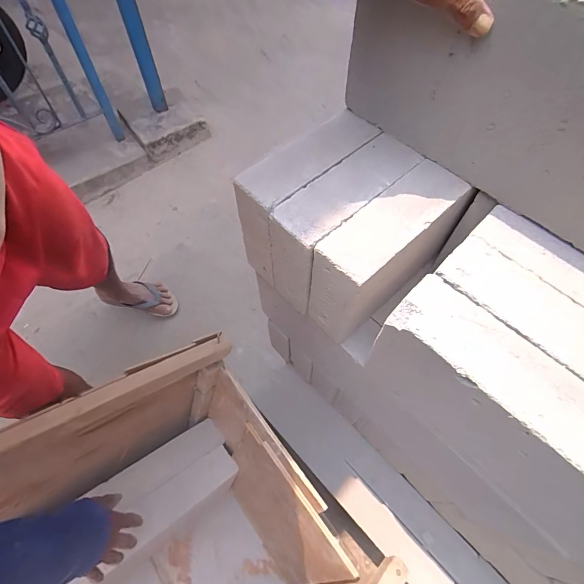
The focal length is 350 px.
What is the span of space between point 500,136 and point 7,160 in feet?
2.18

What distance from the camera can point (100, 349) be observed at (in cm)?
124.4

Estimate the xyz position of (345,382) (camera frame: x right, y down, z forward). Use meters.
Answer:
(0.099, 0.166, 0.641)

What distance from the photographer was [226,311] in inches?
52.17

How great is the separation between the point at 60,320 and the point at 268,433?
3.316 ft

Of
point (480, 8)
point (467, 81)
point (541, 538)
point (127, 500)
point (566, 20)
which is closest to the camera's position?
point (566, 20)

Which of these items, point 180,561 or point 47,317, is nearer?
point 180,561

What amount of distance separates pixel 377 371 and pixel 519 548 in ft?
1.20

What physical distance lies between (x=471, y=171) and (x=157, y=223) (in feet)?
4.38

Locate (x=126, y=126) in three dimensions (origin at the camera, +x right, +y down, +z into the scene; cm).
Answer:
(-71.1, -71.1, 149.2)

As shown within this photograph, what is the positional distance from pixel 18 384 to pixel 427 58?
32.05 inches

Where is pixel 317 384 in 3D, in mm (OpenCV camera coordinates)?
(63, 228, 861)

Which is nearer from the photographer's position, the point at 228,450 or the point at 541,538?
the point at 541,538

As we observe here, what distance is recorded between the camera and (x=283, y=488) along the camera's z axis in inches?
25.10

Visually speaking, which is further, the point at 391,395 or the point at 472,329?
the point at 391,395

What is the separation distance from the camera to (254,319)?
1290 mm

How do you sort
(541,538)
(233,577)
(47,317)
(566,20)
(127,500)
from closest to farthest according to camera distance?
1. (566,20)
2. (541,538)
3. (127,500)
4. (233,577)
5. (47,317)

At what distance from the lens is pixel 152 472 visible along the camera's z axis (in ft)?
2.48

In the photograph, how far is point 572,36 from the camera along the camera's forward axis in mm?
286

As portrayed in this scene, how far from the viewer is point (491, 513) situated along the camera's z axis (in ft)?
1.75

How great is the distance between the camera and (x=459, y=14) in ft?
1.06

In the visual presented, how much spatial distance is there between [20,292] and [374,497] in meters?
0.82

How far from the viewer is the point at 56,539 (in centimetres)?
41.9
